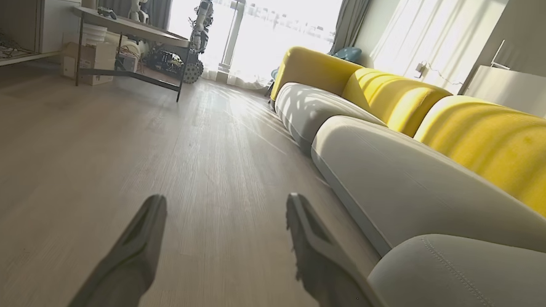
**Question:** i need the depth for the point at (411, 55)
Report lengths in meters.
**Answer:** Roughly 2.780m.

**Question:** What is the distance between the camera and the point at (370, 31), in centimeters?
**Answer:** About 361.1cm.

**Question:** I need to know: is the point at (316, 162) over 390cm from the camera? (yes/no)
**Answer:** No

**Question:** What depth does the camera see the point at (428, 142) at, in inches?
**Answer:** 72.1in.

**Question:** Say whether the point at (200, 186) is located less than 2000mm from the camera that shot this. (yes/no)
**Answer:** Yes

